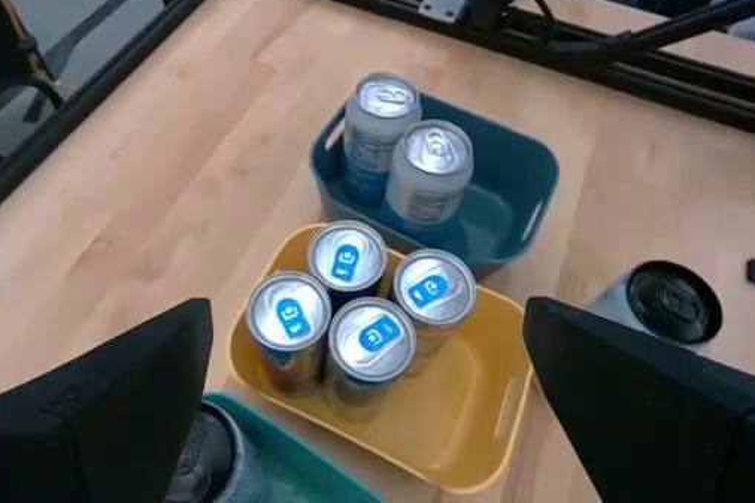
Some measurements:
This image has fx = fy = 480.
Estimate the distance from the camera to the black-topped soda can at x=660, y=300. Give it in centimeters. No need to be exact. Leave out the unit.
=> 28
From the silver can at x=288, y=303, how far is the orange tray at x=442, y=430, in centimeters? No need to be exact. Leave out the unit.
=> 19
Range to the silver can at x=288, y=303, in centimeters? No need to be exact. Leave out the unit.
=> 30
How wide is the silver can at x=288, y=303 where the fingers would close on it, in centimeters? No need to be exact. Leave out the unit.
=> 4
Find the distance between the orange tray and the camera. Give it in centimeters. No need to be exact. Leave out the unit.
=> 39
